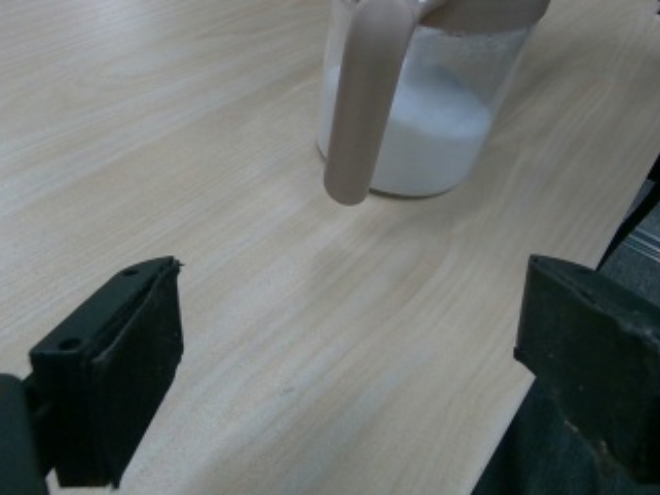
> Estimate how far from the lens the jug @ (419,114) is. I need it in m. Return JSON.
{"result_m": 0.170}
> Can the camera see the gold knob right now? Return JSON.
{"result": false}
